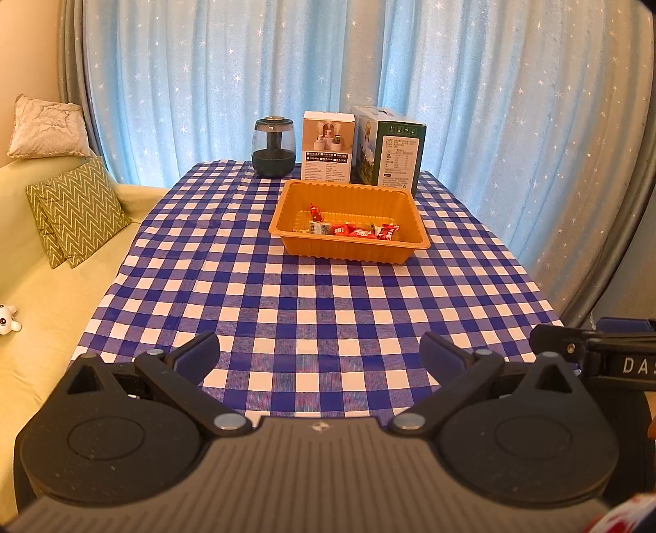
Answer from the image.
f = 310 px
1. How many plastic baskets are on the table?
One
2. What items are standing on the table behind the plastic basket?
A glass container with a dark base and two boxes
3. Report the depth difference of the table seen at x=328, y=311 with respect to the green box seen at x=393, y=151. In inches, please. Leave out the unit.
-9.8
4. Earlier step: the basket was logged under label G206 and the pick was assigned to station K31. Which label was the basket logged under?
G206
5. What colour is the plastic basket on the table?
Orange
